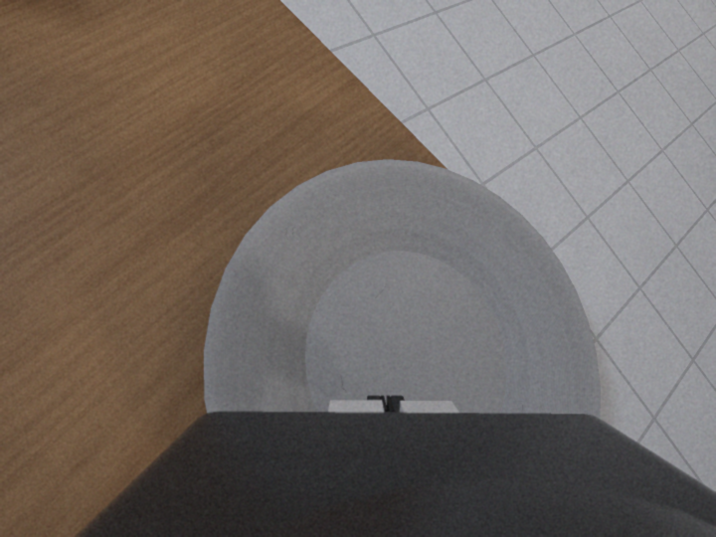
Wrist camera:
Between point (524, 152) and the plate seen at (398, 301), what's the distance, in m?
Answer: 0.120 m
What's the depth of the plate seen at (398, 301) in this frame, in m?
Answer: 0.165 m
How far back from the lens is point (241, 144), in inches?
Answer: 6.5 in
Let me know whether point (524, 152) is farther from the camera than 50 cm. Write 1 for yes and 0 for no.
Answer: 0
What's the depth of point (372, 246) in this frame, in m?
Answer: 0.166 m
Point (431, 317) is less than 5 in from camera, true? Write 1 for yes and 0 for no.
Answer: 0
